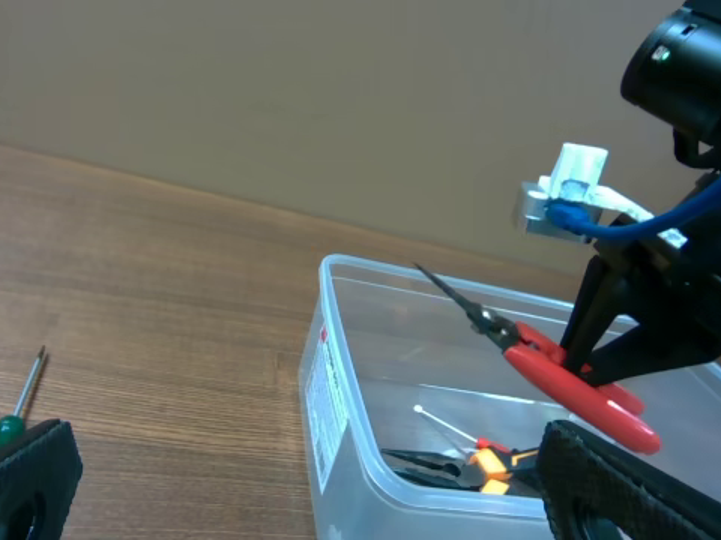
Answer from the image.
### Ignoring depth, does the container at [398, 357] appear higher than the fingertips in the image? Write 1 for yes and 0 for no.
1

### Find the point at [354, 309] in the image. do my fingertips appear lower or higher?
Lower

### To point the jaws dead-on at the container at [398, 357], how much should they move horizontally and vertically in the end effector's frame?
0.068 m right; 0.157 m down

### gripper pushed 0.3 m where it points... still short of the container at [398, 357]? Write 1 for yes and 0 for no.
0

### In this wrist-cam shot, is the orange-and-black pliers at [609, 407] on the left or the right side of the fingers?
Right

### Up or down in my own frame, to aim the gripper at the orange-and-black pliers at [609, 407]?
Down

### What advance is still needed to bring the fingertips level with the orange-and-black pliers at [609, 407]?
0.123 m

